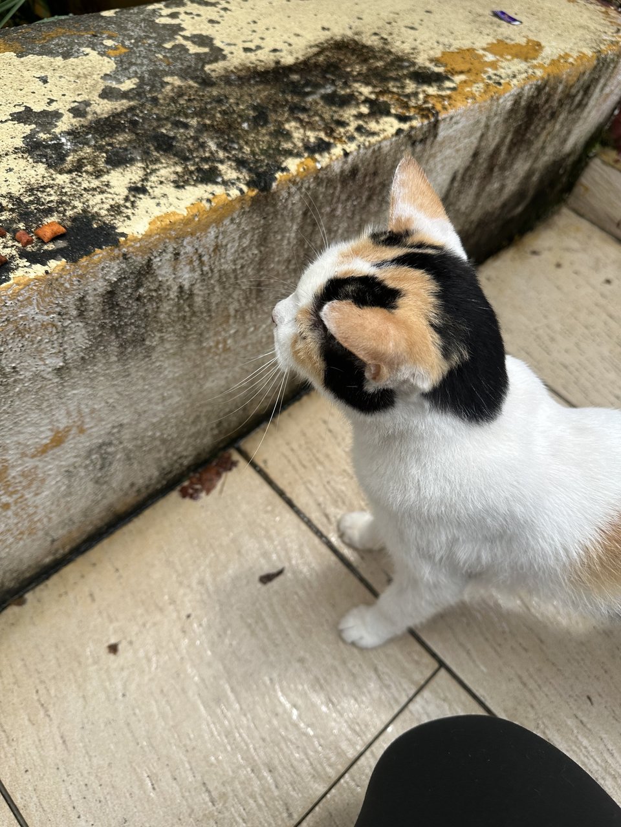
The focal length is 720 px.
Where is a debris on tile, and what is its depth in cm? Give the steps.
Pixel: (207, 477)
Opposite edges: (182, 496), (232, 457)
Span in the image = √((232 - 182)² + (496 - 457)²) = 63 px
Actual span ≈ 5.5 cm
Distance from the camera = focal length × actual span / span in the image = 720 × 5.5 / 63 = 62.9 cm
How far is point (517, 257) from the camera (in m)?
0.82
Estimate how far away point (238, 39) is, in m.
0.53
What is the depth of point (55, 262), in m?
0.40
